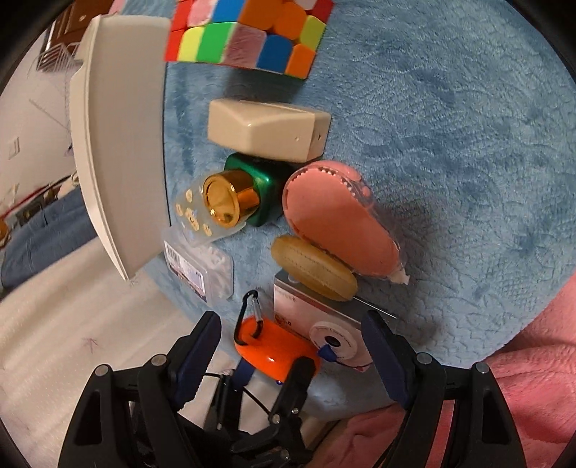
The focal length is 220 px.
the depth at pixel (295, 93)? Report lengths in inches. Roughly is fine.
4 inches
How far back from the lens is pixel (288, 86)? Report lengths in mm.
94 millimeters
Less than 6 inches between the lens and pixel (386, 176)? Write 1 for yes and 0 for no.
1
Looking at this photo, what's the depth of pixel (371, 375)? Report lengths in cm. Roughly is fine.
17 centimeters
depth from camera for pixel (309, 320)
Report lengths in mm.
148 millimeters
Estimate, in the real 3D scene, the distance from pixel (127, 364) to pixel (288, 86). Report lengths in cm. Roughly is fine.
54 centimeters
